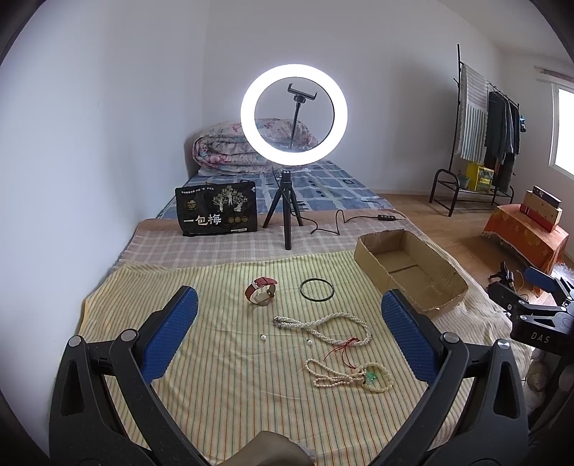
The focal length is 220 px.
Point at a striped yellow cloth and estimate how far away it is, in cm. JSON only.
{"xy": [228, 385], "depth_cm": 24.9}
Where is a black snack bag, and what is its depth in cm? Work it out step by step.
Position in the image: (208, 209)
Edges: (214, 184), (218, 234)
Size in the image = sqrt((218 - 214)**2 + (234 - 184)**2) = 50 px
True size ~ 14.3 cm
Depth = focal length * true size / size in the image = 220 * 14.3 / 50 = 62.9 cm
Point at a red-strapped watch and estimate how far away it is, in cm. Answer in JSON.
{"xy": [262, 282], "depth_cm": 38.5}
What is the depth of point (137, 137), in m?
0.573
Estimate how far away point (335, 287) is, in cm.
44.5
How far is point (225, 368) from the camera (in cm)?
27.5
